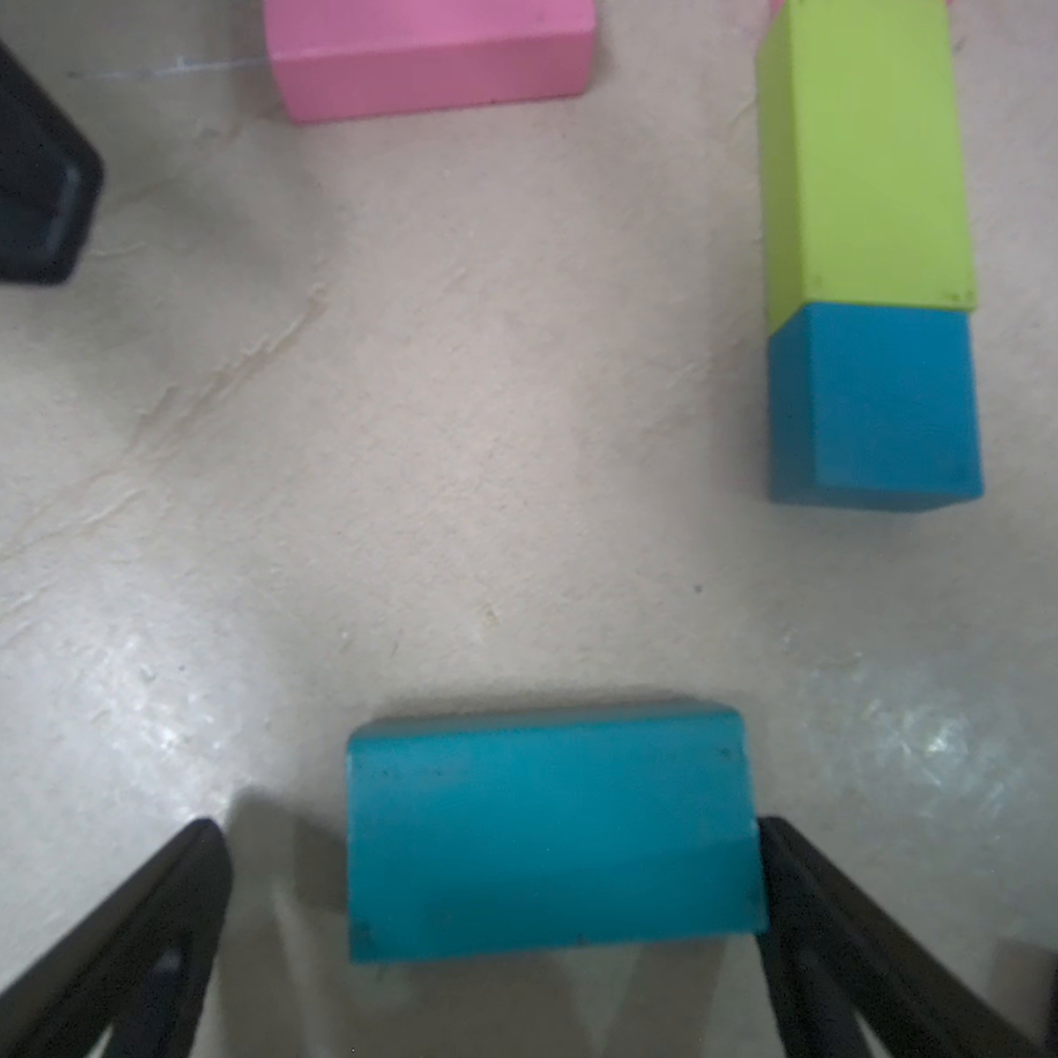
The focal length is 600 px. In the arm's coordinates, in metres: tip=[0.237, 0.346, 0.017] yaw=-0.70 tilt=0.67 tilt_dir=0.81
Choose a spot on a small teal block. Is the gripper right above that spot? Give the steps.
Small teal block: at (559, 828)
Going straight down, the gripper lands at: (491, 864)
Offset right in the image: about 0.010 m
Offset up in the image: about 0.007 m
Image right, in the arm's axes = (cos(yaw), sin(yaw)) = (cos(-0.70), sin(-0.70)) = (0.765, -0.644)
Image up, in the arm's axes = (-sin(yaw), cos(yaw)) = (0.644, 0.765)
Move = offset right * image right + offset up * image up = 0.010 * (0.765, -0.644) + 0.007 * (0.644, 0.765) = (0.012, -0.001) m
Goal = tip + move = (0.237, 0.346) + (0.012, -0.001) = (0.249, 0.345) m
Length of the move = sqrt(0.012^2 + (-0.001)^2) = 0.012 m
Lined up (within 0.02 m)? 0.012 < 0.02, so yes
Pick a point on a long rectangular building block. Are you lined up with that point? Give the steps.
Long rectangular building block: at (864, 192)
Going straight down, the gripper lands at: (491, 864)
Offset right in the image: about 0.064 m
Offset up in the image: about 0.105 m
Image right, in the arm's axes = (cos(yaw), sin(yaw)) = (cos(-0.70), sin(-0.70)) = (0.765, -0.644)
Image up, in the arm's axes = (-sin(yaw), cos(yaw)) = (0.644, 0.765)
Move = offset right * image right + offset up * image up = 0.064 * (0.765, -0.644) + 0.105 * (0.644, 0.765) = (0.117, 0.039) m
Goal = tip + move = (0.237, 0.346) + (0.117, 0.039) = (0.354, 0.385) m
Length of the move = sqrt(0.117^2 + 0.039^2) = 0.123 m
Lined up (within 0.02 m)? 0.123 >= 0.02, so no
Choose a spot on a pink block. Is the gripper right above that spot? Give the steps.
Pink block: at (365, 56)
Going straight down, the gripper lands at: (491, 864)
Offset right in the image: about -0.025 m
Offset up in the image: about 0.131 m
Image right, in the arm's axes = (cos(yaw), sin(yaw)) = (cos(-0.70), sin(-0.70)) = (0.765, -0.644)
Image up, in the arm's axes = (-sin(yaw), cos(yaw)) = (0.644, 0.765)
Move = offset right * image right + offset up * image up = -0.025 * (0.765, -0.644) + 0.131 * (0.644, 0.765) = (0.065, 0.116) m
Goal = tip + move = (0.237, 0.346) + (0.065, 0.116) = (0.302, 0.462) m
Length of the move = sqrt(0.065^2 + 0.116^2) = 0.133 m
Lined up (within 0.02 m)? 0.133 >= 0.02, so no
